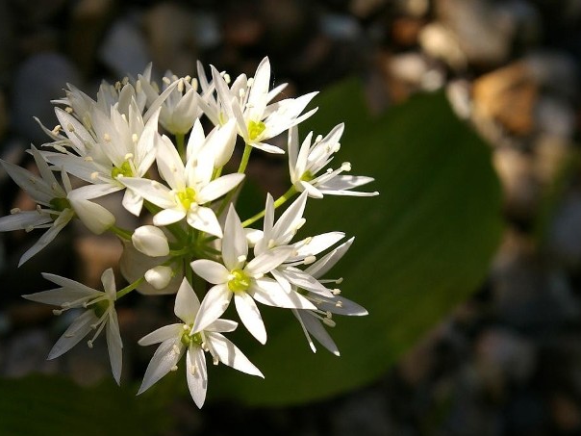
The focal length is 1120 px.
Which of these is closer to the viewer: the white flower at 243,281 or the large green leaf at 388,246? The white flower.
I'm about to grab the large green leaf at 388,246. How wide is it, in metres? 0.061 metres.
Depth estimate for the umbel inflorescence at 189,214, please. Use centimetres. 15.6 centimetres.
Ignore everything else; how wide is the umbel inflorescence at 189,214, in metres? 0.049 metres.
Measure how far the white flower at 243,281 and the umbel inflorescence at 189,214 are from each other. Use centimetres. 1.2 centimetres.
